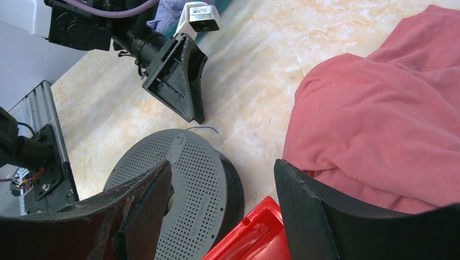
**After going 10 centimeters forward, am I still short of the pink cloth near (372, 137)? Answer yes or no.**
No

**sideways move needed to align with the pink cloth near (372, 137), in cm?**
Best guess: 15 centimeters to the right.

